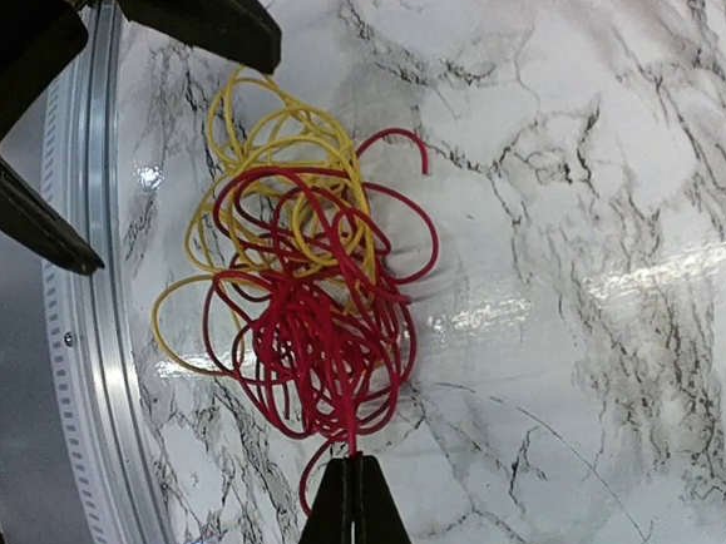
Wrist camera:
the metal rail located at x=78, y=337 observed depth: 253 millimeters
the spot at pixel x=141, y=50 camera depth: 236 millimeters
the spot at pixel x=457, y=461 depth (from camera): 143 millimeters
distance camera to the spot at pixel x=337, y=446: 163 millimeters
